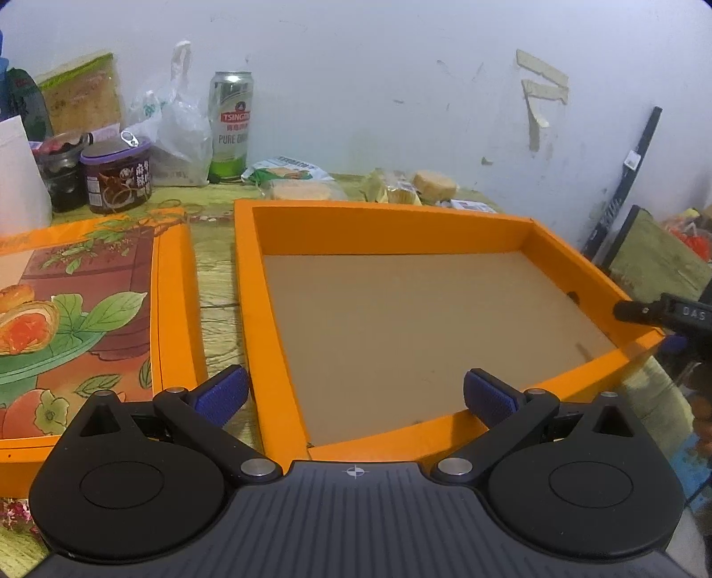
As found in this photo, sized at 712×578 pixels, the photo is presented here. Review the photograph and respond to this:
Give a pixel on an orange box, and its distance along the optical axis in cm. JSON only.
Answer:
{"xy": [266, 311], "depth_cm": 17.1}

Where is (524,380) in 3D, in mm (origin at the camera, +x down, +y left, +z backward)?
(67, -127, -223)

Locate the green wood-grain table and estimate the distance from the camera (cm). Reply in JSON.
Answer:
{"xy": [219, 284], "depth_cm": 26.4}

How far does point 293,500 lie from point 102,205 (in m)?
0.427

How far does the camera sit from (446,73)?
0.474 meters

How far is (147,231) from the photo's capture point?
243 millimetres

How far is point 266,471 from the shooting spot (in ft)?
0.198

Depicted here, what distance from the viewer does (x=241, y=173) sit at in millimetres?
459

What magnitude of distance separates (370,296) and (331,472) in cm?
22.1

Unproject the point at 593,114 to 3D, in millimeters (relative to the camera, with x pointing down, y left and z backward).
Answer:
(-427, -574, -571)

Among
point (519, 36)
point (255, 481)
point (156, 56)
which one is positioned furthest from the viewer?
point (519, 36)

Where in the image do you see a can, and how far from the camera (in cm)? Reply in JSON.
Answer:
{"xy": [230, 126], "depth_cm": 39.9}

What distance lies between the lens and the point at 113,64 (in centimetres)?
31.8

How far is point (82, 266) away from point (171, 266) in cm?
8.2

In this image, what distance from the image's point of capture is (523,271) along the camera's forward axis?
1.231 ft

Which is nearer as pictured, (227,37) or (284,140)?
(227,37)

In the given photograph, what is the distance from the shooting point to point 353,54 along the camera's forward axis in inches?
16.84

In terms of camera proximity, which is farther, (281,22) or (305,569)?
(281,22)

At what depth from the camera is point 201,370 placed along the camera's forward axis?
0.175 meters
